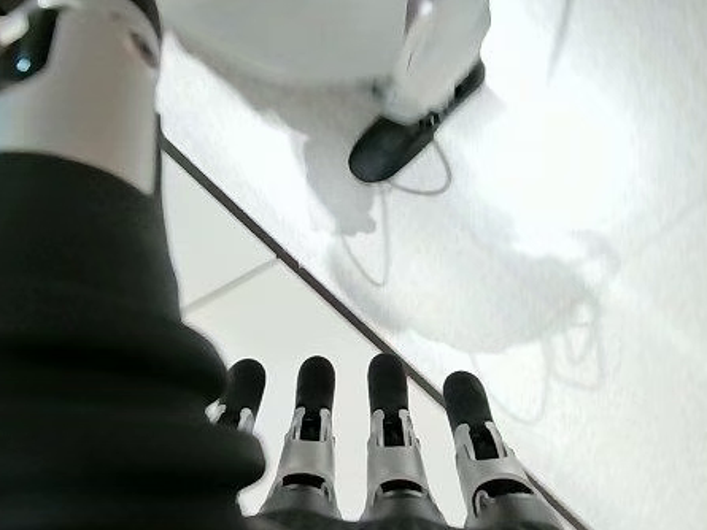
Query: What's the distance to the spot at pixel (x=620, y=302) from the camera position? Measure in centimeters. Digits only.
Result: 61.1
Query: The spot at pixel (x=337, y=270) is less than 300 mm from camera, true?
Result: no
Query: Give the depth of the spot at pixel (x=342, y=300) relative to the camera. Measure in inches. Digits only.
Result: 26.1
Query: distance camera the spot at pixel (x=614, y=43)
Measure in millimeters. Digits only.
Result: 565
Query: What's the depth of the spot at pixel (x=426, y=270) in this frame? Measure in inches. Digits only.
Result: 25.2
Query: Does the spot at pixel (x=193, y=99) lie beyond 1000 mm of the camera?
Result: no
